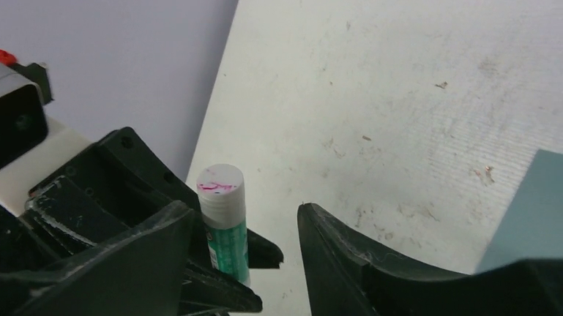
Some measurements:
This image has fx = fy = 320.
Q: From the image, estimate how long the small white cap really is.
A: Around 2.8 cm.
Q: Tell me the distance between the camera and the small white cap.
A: Around 13.5 cm.
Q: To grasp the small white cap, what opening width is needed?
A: Around 1.9 cm.
